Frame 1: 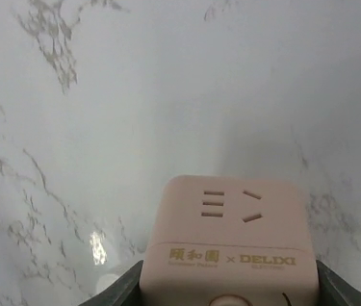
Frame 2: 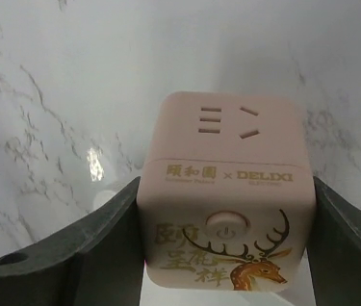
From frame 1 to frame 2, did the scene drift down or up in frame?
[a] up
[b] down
a
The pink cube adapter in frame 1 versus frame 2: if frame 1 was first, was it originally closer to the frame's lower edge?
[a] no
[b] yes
b
